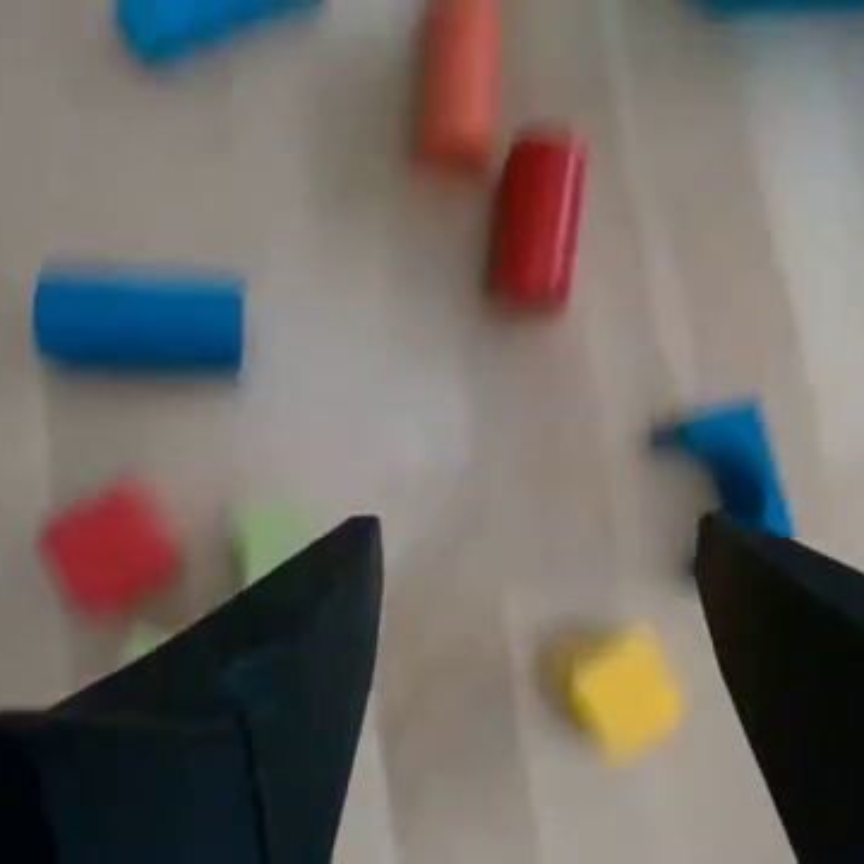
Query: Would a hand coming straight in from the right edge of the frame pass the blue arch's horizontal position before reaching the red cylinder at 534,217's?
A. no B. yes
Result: B. yes
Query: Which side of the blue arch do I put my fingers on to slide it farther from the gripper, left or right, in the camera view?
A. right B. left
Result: B. left
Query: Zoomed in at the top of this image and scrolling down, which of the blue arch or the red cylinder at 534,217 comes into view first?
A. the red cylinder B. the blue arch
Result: A. the red cylinder
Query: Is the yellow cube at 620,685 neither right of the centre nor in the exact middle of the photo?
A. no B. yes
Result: A. no
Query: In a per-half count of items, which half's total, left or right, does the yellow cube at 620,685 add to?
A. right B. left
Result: A. right
